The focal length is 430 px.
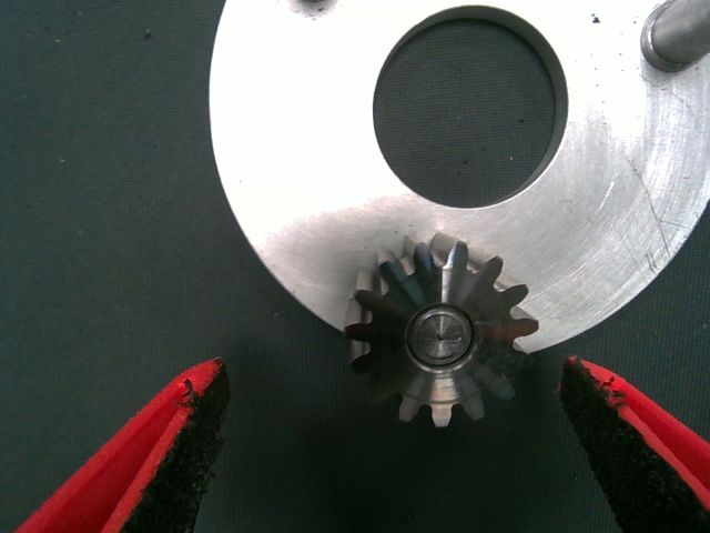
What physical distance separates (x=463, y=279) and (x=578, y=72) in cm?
6.6

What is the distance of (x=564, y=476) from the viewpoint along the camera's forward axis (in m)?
0.14

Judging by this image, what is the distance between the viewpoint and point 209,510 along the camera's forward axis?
0.14m

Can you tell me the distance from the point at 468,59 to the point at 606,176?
1.93 inches

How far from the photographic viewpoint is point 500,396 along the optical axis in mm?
94

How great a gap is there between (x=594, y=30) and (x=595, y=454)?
0.337 ft

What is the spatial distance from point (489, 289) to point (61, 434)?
0.462ft

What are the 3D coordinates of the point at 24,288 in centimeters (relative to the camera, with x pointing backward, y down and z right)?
(-12.9, 0.4, -10.2)

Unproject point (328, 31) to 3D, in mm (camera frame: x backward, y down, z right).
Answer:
(-110, -63, -8)

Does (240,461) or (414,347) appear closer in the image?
(414,347)

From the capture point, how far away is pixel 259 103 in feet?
0.37

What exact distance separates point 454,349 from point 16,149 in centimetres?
13.5

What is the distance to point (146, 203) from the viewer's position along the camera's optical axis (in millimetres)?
124

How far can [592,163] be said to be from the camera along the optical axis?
114mm

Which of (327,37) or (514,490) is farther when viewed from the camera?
(514,490)

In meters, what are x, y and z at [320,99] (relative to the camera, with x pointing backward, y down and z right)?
(-0.113, -0.046, -0.010)

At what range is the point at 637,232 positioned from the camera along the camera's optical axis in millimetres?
117

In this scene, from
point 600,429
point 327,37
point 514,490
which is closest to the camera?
point 600,429

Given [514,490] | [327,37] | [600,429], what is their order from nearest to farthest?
[600,429] → [327,37] → [514,490]

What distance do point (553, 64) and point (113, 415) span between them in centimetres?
16.6

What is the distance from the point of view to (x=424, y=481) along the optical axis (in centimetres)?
13.7

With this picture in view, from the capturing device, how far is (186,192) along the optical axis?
123 millimetres

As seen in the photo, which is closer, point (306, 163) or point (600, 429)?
point (600, 429)
